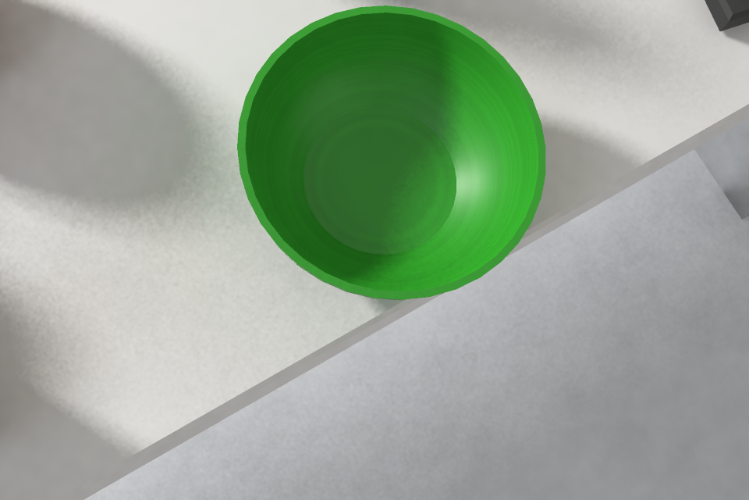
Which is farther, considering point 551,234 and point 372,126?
point 551,234

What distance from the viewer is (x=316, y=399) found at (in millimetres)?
1151

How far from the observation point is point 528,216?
471 millimetres

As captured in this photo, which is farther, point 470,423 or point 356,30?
point 470,423

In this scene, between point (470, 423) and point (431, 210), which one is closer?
point (431, 210)

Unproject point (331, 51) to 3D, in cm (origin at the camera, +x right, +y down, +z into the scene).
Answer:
(-1.7, -7.9, 49.6)

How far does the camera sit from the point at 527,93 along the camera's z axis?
485 millimetres

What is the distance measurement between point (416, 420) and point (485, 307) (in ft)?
0.425

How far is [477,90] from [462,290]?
0.705m

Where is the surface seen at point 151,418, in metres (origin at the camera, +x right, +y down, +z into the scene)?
(-0.084, 0.064, 0.472)

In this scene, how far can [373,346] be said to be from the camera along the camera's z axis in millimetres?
1172

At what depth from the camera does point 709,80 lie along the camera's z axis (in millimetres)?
544

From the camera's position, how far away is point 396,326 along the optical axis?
46.46 inches

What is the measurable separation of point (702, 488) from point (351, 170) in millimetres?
785

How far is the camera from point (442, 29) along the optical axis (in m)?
0.490

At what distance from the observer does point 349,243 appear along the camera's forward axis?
1.631 feet

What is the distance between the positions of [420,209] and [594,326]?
28.85 inches

